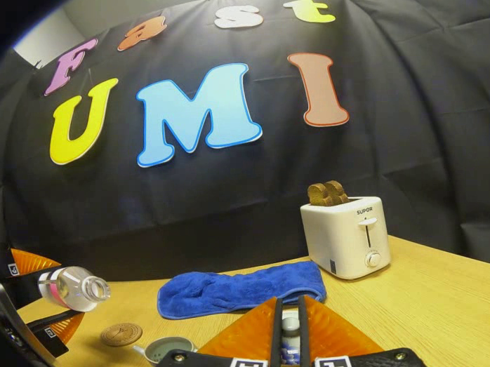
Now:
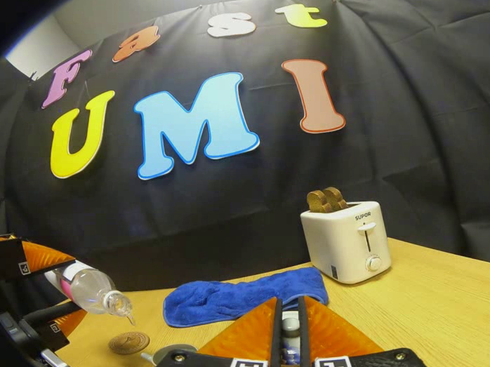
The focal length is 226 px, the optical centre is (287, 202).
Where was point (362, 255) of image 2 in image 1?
[362, 251]
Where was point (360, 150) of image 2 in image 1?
[362, 145]
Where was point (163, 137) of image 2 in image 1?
[164, 125]
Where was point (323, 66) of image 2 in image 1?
[329, 60]
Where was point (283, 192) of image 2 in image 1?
[283, 184]
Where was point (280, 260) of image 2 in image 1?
[278, 253]
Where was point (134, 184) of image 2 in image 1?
[133, 172]
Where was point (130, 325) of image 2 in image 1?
[123, 317]
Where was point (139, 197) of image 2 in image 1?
[137, 185]
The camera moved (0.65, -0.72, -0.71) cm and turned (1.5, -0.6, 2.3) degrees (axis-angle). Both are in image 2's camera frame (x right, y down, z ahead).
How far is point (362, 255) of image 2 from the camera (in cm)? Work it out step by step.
Same point in image 1: (362, 251)
Lens distortion: too large to triangulate
Depth ≈ 40.4 cm
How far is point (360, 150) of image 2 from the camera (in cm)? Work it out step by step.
Same point in image 1: (362, 145)
Lens distortion: too large to triangulate
Depth ≈ 72.5 cm
